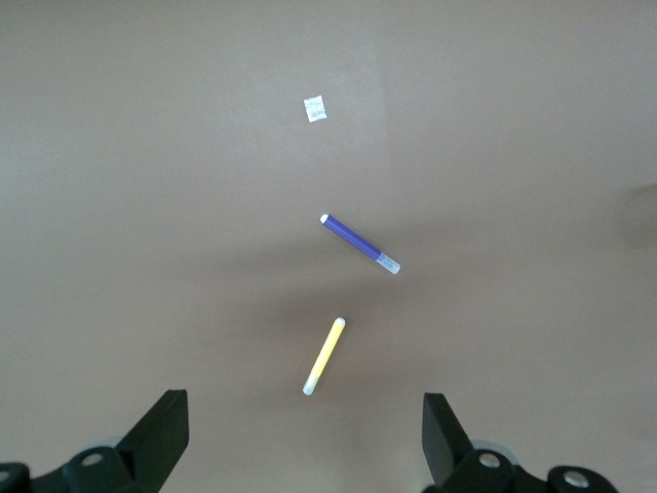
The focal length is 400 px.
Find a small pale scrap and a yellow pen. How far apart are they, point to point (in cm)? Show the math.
Small pale scrap: at (314, 109), depth ≈ 52.5 cm
Yellow pen: at (324, 355), depth ≈ 59.2 cm
Gap in the image plane ≈ 34.3 cm
Depth gap = 59.2 − 52.5 = 6.7 cm
Distance = √(gap in the image plane² + depth gap²) = √(34.3² + 6.7²) = 34.9 cm
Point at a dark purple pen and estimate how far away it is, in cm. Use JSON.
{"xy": [359, 242], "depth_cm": 55.9}
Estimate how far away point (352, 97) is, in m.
0.522
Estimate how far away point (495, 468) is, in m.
0.100
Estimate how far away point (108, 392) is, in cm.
61.8
